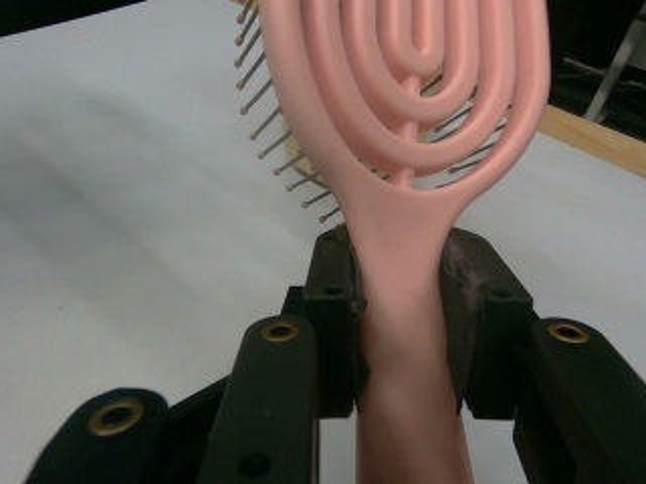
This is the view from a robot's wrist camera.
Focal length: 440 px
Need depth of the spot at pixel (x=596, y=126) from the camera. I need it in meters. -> Approx. 0.416 m
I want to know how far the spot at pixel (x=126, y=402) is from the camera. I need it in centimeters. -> Approx. 6.3 cm
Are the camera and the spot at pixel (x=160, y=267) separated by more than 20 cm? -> Yes
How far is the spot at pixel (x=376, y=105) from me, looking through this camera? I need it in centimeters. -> Approx. 9.1 cm
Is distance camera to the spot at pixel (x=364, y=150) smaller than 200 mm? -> Yes
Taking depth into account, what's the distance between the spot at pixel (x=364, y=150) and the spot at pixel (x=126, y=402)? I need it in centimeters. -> Approx. 6.0 cm
